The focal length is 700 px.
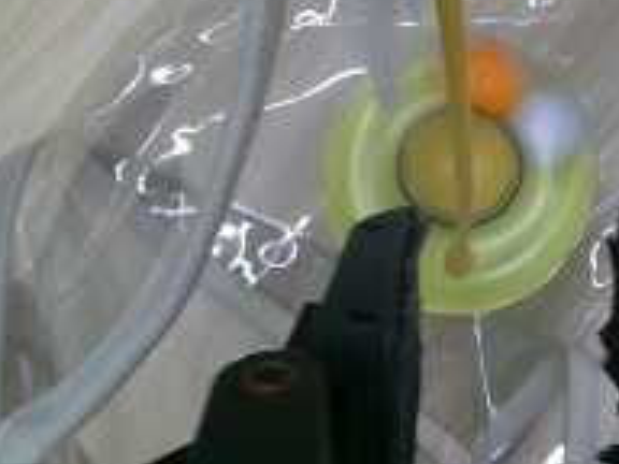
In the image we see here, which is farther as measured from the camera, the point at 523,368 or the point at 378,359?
the point at 523,368

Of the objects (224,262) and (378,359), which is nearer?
(378,359)

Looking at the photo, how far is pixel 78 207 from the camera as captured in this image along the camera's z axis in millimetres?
286

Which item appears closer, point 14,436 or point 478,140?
point 14,436

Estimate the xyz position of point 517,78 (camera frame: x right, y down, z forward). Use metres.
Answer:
(0.065, -0.048, 0.212)

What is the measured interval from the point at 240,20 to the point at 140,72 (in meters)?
0.043

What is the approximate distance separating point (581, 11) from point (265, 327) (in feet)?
0.557

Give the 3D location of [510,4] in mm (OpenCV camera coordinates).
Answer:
(77, -87, 258)

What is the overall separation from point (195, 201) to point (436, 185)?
0.102 metres

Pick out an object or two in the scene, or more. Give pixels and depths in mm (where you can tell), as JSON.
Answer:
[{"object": "yellow-green ring", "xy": [465, 191]}, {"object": "thin yellow cord", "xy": [446, 24]}, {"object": "white ball", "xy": [552, 124], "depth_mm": 209}, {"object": "orange ball", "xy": [494, 78], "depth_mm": 210}]

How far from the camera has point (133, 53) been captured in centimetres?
28.5

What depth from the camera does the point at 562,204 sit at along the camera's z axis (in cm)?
21.1

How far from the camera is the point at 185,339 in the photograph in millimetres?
278

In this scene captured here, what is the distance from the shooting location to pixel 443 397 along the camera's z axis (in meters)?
0.252

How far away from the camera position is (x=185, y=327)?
0.278m

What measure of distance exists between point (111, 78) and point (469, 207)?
154mm

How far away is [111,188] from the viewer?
0.283m

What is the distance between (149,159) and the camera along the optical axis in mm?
280
